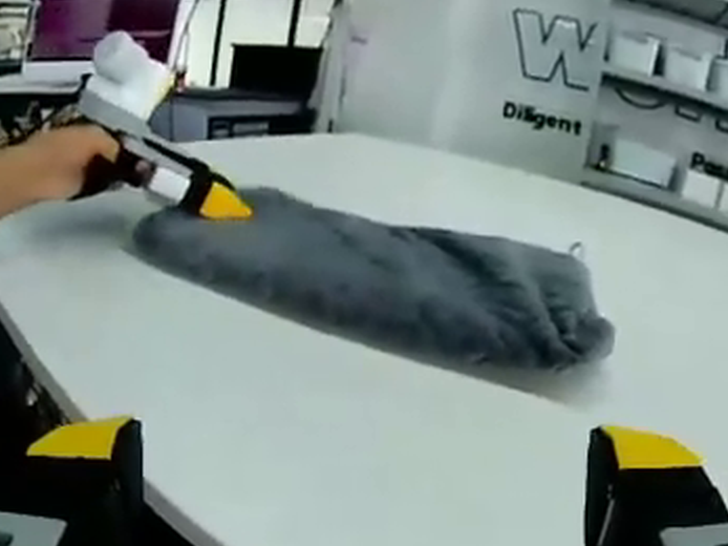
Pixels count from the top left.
> Which is at less depth: pixel column 43, row 185 or pixel column 426, row 137?
pixel column 43, row 185
> Quick one: depth of pixel column 194, row 106?
about 223 centimeters
> I'm checking: pixel column 573, row 49 further than 93 centimeters from the camera? Return a boolean.
true
